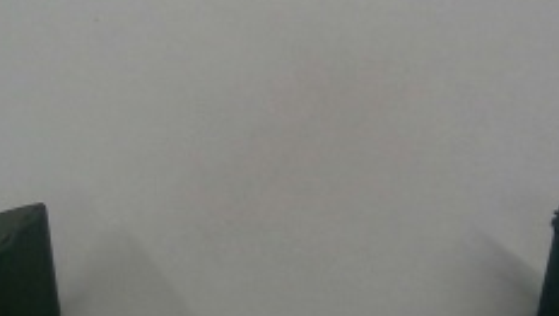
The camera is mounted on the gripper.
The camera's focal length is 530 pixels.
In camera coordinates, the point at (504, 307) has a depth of 99 millimeters.
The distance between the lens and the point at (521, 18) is 138 millimeters.
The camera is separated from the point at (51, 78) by 122 millimeters.
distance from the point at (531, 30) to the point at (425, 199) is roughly 58 millimeters
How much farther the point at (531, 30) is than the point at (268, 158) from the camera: 23 millimeters.
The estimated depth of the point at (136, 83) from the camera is 122 millimeters.
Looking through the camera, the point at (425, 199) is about 110 millimeters away.
